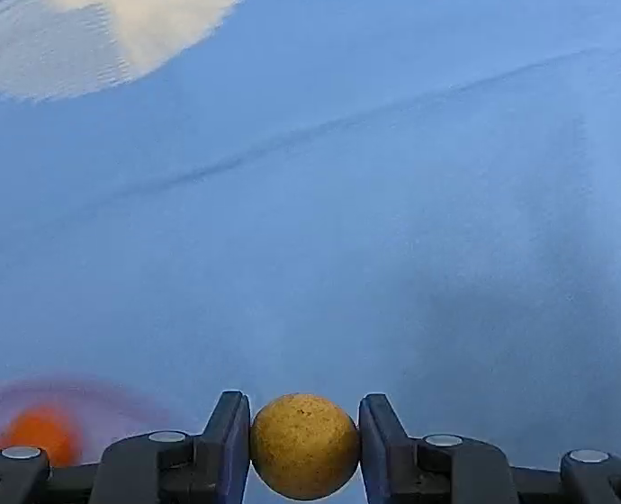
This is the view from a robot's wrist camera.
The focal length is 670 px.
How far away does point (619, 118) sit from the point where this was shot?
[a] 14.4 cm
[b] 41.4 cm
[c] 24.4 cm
[b] 41.4 cm
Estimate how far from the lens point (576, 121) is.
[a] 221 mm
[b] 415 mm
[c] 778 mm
[b] 415 mm
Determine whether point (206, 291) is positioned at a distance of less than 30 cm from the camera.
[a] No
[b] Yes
[a] No
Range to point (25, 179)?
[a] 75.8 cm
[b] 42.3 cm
[b] 42.3 cm
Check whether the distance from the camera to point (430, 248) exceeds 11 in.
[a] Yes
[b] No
[a] Yes
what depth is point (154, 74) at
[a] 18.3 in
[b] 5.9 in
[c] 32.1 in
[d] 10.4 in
[a] 18.3 in
